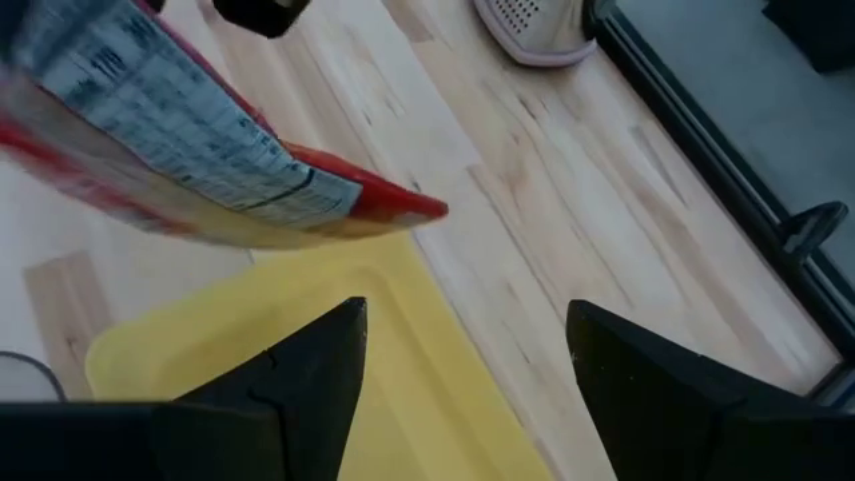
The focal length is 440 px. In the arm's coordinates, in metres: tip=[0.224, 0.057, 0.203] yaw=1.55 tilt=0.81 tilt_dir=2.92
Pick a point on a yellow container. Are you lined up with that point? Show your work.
Yellow container: at (434, 429)
Spot straight below the gripper: (378, 397)
Error right in the image ≈ 0.040 m
Error up in the image ≈ -0.020 m
Image right, in the arm's axes = (cos(yaw), sin(yaw)) = (cos(1.55), sin(1.55)) = (0.021, 1.000)
Image up, in the arm's axes = (-sin(yaw), cos(yaw)) = (-1.000, 0.021)
Move = error right · image right + error up · image up = 0.040 · (0.021, 1.000) + (-0.020) · (-1.000, 0.021) = (0.021, 0.040) m
Goal = tip + move = (0.224, 0.057) + (0.021, 0.040) = (0.245, 0.097) m
Distance to move = √(0.021² + 0.040²) = 0.045 m
Lined up (within 0.02 m)? 0.045 ≥ 0.02, so no
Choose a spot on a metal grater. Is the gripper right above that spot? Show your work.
Metal grater: at (532, 27)
Spot straight below the gripper: (378, 397)
Error right in the image ≈ 0.127 m
Error up in the image ≈ 0.343 m
Image right, in the arm's axes = (cos(yaw), sin(yaw)) = (cos(1.55), sin(1.55)) = (0.021, 1.000)
Image up, in the arm's axes = (-sin(yaw), cos(yaw)) = (-1.000, 0.021)
Move = error right · image right + error up · image up = 0.127 · (0.021, 1.000) + 0.343 · (-1.000, 0.021) = (-0.340, 0.134) m
Goal = tip + move = (0.224, 0.057) + (-0.340, 0.134) = (-0.116, 0.191) m
Distance to move = √((-0.340)² + 0.134²) = 0.365 m
Lined up (within 0.02 m)? 0.365 ≥ 0.02, so no
